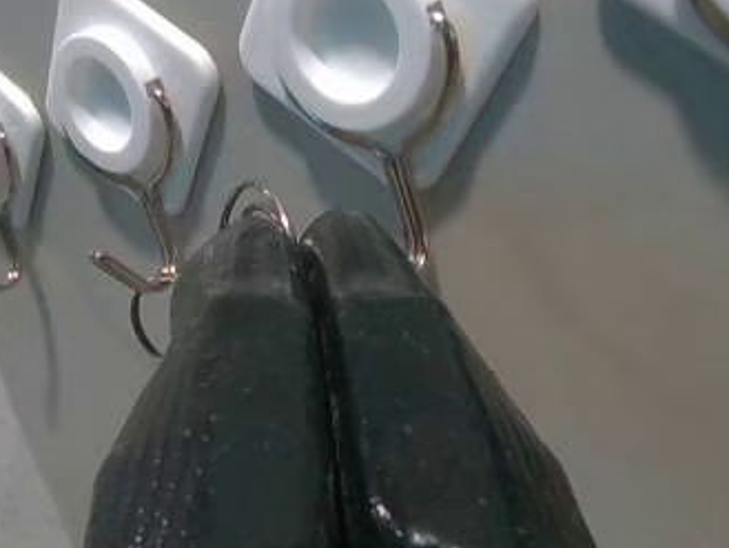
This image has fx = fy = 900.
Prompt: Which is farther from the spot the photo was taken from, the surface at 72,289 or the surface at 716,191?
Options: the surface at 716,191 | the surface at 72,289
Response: the surface at 72,289

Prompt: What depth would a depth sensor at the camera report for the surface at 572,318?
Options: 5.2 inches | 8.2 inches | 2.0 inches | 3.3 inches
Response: 5.2 inches

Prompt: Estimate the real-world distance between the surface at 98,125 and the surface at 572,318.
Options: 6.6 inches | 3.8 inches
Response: 3.8 inches

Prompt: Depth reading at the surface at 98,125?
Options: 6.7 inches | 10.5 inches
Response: 6.7 inches

